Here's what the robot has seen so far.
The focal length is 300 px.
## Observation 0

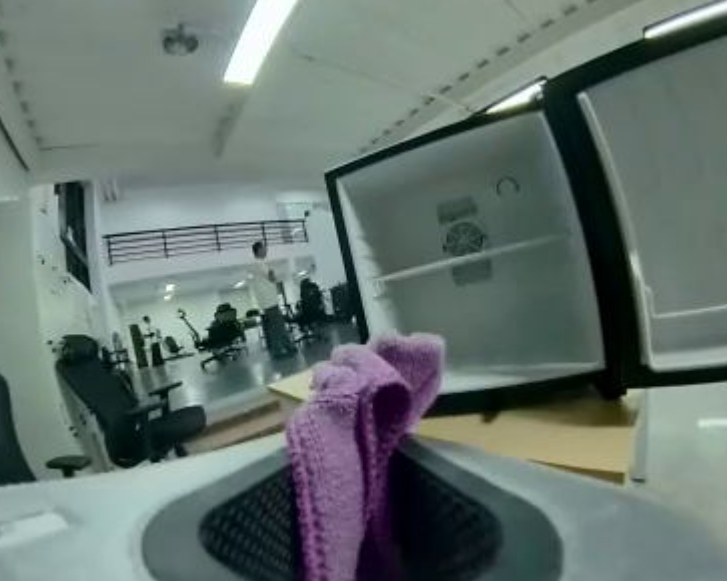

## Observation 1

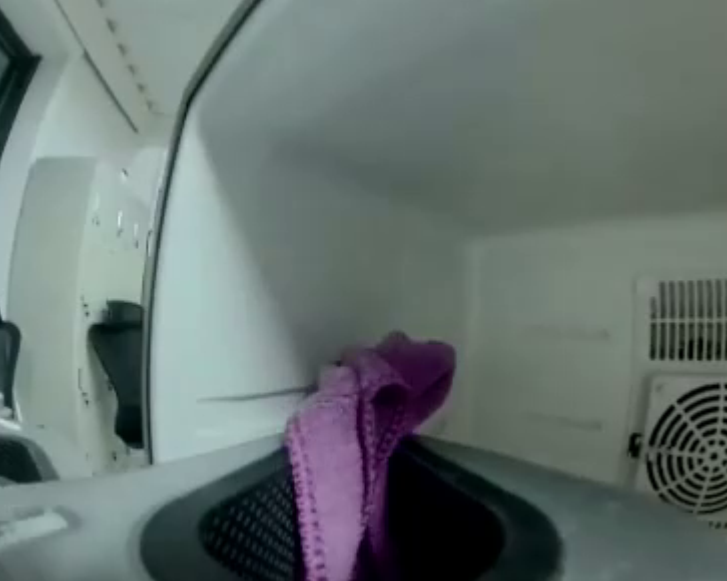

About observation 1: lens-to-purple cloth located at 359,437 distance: 0.3 feet
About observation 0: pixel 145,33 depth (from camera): 4.2 feet
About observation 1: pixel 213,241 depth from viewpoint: 0.3 feet
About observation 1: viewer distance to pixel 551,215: 0.5 feet
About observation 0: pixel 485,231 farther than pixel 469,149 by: 0.4 feet
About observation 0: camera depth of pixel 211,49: 5.4 feet
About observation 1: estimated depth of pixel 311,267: 0.4 feet
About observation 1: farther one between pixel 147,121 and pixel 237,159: pixel 147,121
